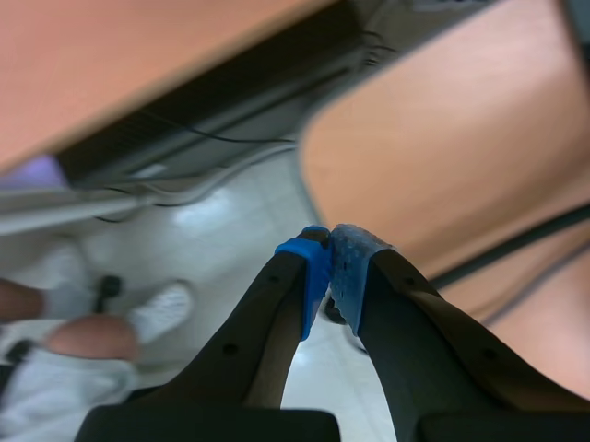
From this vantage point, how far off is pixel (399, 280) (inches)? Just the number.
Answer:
3.6
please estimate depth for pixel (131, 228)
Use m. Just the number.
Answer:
1.135
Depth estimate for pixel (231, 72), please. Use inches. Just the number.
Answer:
16.3
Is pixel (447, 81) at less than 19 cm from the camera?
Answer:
no
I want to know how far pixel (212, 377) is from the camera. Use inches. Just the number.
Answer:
2.5
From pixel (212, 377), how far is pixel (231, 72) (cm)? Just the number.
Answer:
41.1
